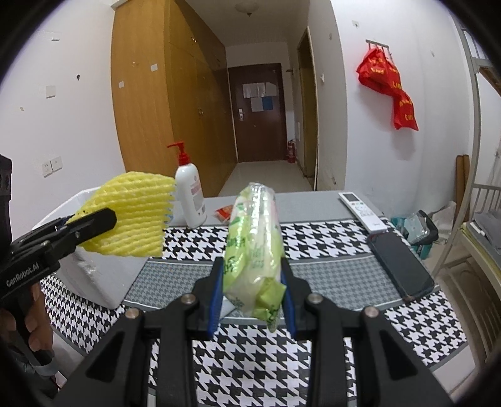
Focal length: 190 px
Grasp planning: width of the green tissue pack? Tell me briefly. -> About 3.2 centimetres.
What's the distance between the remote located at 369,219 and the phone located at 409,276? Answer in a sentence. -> My estimate is 17.0 centimetres.
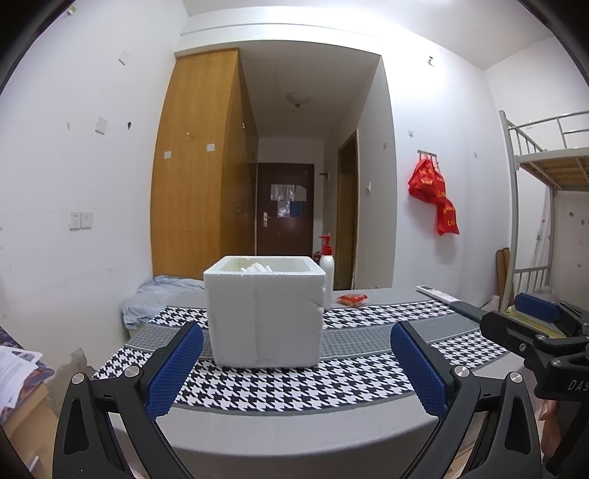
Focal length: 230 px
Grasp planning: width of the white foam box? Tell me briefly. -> About 17.4 centimetres.
